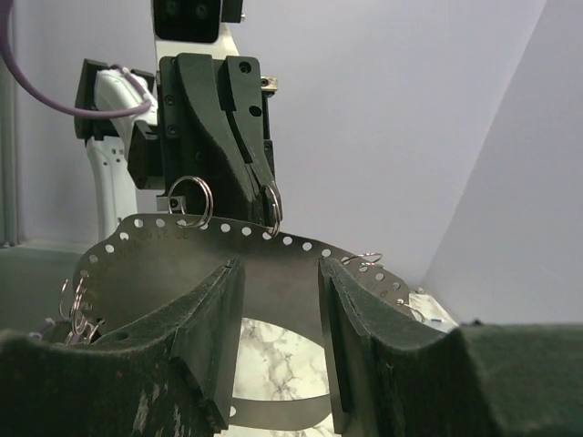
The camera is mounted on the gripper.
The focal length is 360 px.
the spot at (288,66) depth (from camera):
73.2 centimetres
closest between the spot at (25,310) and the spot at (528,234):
The spot at (25,310)
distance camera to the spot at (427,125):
86.2 centimetres
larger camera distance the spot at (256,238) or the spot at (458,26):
The spot at (458,26)
